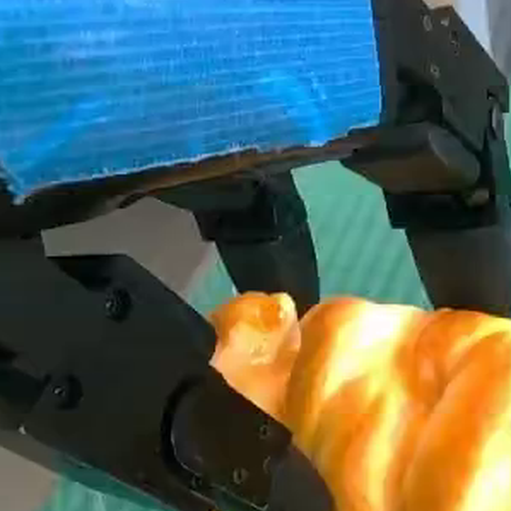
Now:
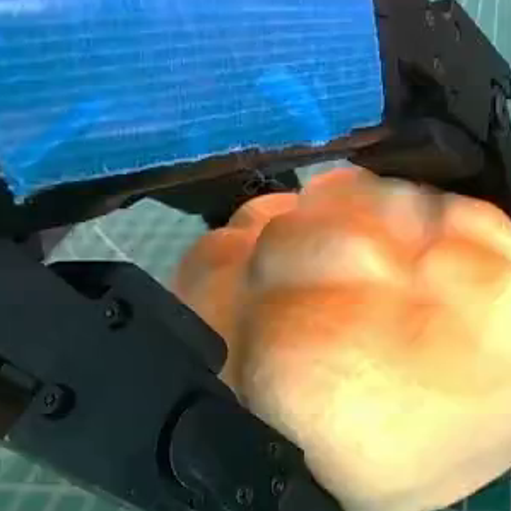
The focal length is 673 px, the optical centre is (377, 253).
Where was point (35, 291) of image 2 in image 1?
on the gripper
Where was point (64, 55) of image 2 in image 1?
on the gripper
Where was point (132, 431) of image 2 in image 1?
on the gripper
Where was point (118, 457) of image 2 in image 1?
on the gripper
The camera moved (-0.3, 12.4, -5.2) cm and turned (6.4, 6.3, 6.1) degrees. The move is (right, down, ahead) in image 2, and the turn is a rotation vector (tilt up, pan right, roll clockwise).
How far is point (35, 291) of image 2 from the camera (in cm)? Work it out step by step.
In image 1: it moves with the camera, so can't triangulate
Depth ≈ 7.3 cm
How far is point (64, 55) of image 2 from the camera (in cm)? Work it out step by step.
In image 1: it moves with the camera, so can't triangulate
Depth ≈ 5.7 cm
